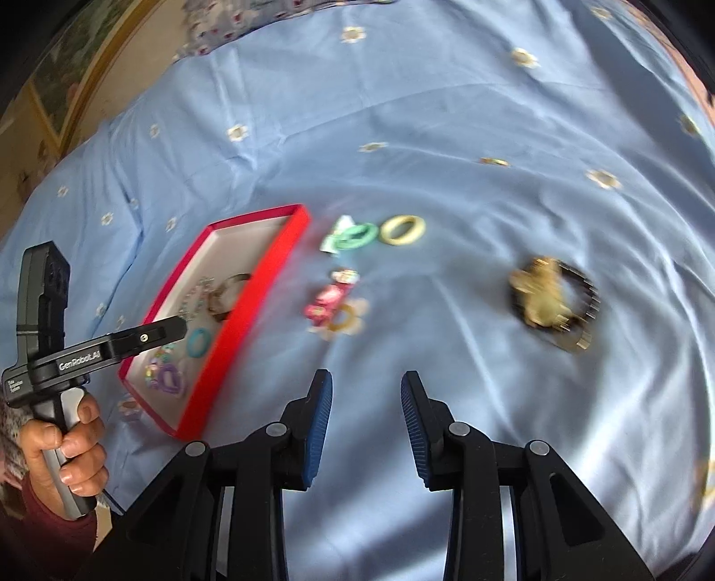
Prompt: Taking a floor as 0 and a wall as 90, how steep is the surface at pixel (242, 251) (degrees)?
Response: 6

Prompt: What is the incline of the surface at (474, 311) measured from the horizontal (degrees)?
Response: 0

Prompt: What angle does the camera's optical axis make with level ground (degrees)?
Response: 42

